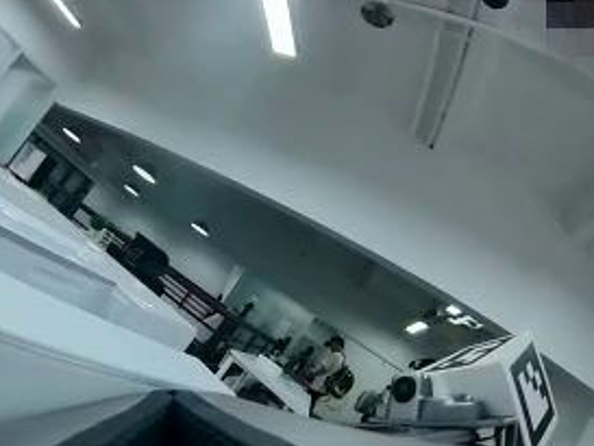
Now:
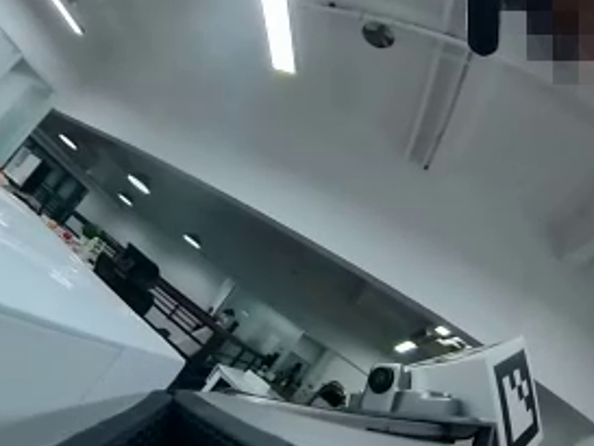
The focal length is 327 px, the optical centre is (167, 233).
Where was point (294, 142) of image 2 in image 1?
[298, 126]
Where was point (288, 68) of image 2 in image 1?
[288, 51]
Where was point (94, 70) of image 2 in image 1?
[95, 63]
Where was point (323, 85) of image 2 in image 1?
[323, 68]
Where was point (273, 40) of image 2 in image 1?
[271, 23]
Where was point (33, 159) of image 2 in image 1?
[38, 154]
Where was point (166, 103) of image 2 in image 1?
[168, 92]
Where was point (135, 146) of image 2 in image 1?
[139, 136]
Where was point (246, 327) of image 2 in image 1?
[258, 312]
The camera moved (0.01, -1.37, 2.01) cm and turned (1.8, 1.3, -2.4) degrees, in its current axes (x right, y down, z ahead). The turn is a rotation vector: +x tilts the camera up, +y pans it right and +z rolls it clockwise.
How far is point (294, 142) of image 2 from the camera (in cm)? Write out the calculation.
Match in image 1: (298, 126)
Lens distortion: too large to triangulate
Estimated depth ~ 329.8 cm
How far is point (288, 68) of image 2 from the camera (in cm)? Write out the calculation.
Match in image 1: (288, 51)
Lens distortion: too large to triangulate
Estimated depth ~ 224.7 cm
